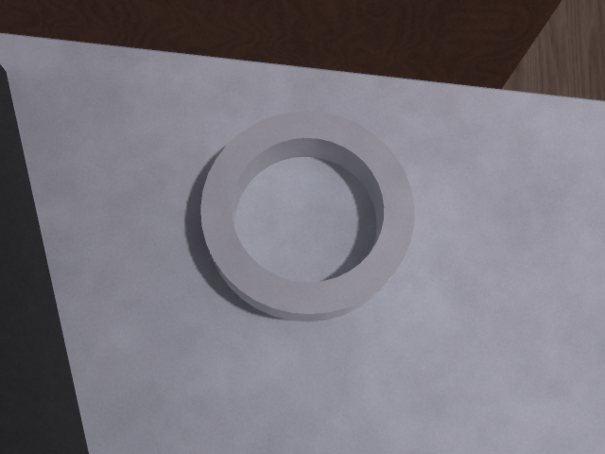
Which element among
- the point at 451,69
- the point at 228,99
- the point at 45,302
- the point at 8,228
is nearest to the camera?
the point at 8,228

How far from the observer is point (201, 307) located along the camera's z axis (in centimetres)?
31.7

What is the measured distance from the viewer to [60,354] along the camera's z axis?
11.71 inches

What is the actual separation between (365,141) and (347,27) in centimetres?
38.5

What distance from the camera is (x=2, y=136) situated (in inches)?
12.16

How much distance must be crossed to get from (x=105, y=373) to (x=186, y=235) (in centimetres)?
8.0

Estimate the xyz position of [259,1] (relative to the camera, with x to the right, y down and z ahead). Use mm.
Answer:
(-44, -233, 641)

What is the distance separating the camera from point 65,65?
0.355 m

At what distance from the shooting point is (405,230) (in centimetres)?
30.8

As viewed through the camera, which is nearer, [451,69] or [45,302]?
[45,302]

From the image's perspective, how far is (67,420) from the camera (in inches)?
10.97

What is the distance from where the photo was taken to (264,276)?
299mm

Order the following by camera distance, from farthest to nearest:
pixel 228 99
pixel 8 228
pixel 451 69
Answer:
pixel 451 69
pixel 228 99
pixel 8 228

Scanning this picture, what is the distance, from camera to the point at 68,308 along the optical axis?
314 millimetres

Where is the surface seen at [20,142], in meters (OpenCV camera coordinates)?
(-0.153, -0.046, 0.338)

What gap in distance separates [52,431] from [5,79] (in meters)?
0.199

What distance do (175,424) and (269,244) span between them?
3.96 inches

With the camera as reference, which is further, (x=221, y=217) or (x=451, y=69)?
(x=451, y=69)

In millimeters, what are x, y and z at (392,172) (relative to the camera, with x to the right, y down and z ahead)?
(46, -28, 317)

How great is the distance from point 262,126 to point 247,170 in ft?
0.081

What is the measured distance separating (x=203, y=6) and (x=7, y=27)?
258 millimetres

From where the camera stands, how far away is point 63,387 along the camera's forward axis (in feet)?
0.942

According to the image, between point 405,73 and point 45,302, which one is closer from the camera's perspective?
point 45,302
